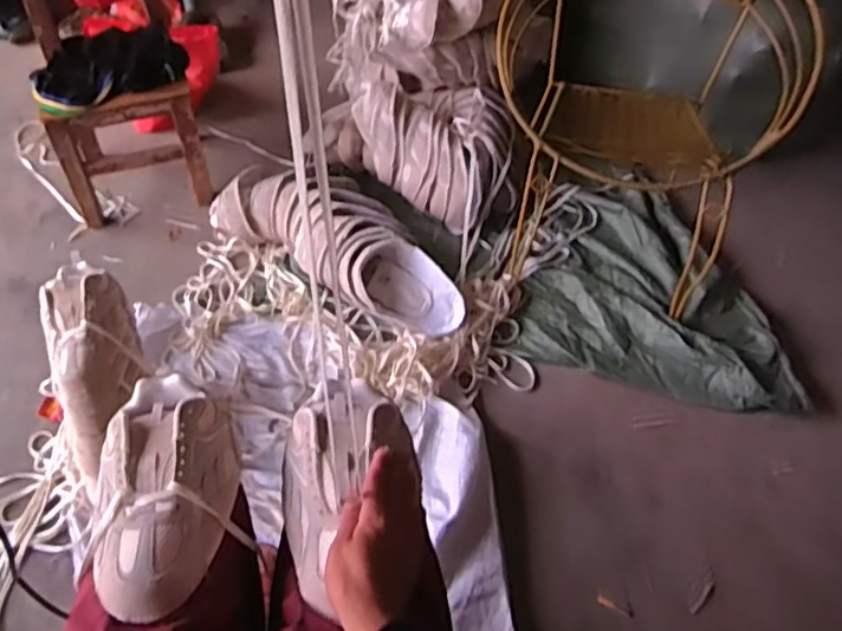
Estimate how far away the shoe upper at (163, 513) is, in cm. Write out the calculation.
Opposite edges: (179, 375), (141, 624)
Physical size ≈ 25.7 cm
Size in pixels = √((179 - 141)² + (624 - 375)²) = 252 px
Focal length ≈ 690 px
Depth = focal length · physical size / size in pixels = 690 · 25.7 / 252 = 70.4 cm
